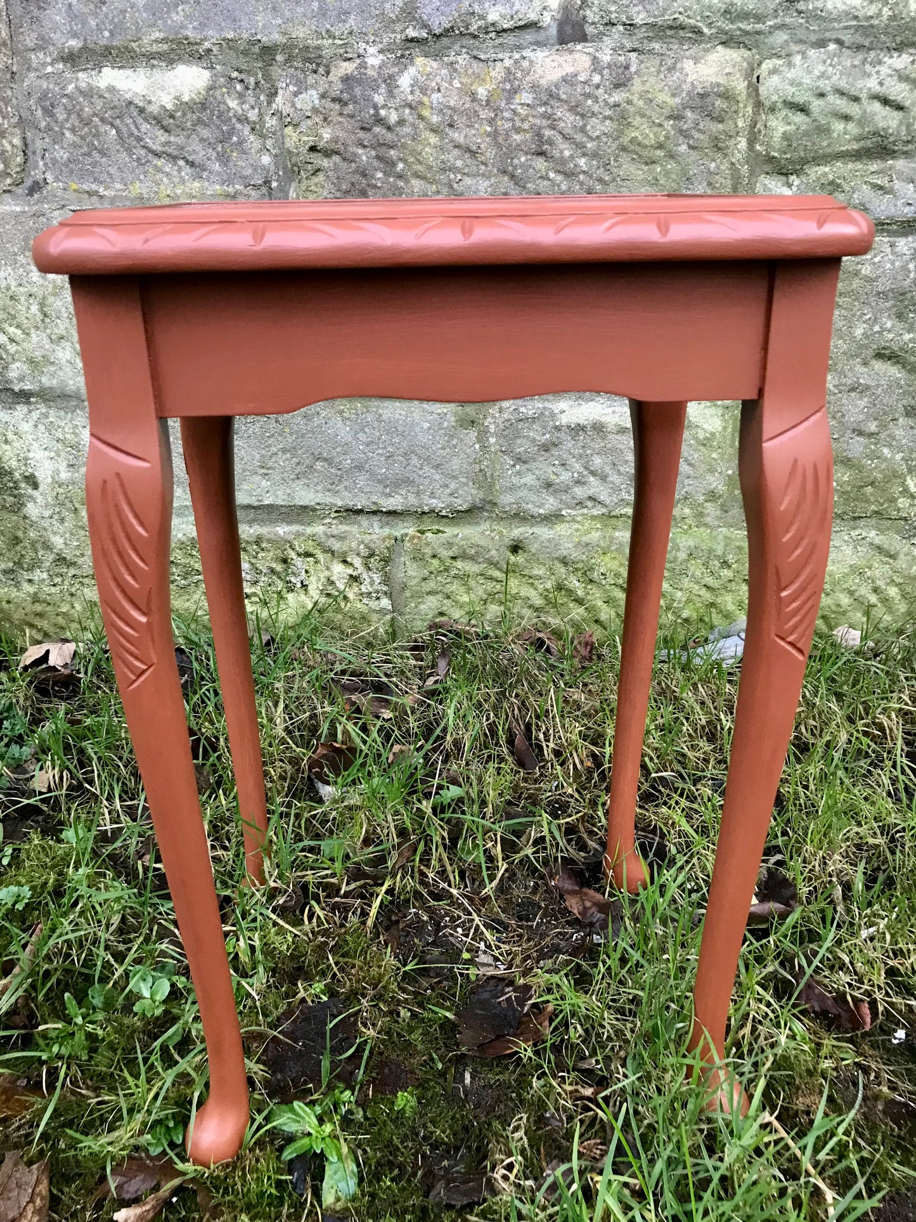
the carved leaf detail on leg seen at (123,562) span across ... 26 millimetres
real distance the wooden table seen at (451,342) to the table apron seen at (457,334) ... 5 millimetres
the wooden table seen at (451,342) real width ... 359 millimetres
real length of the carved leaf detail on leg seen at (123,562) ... 120 millimetres
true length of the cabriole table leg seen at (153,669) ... 450 millimetres
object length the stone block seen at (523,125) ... 406 millimetres
